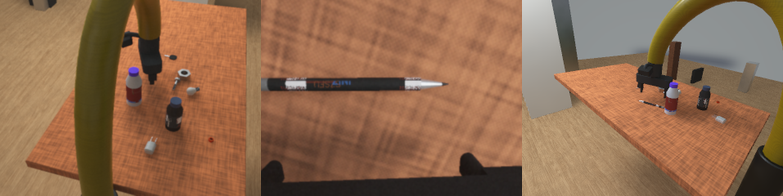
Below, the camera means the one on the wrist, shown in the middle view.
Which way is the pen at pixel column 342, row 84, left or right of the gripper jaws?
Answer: Left.
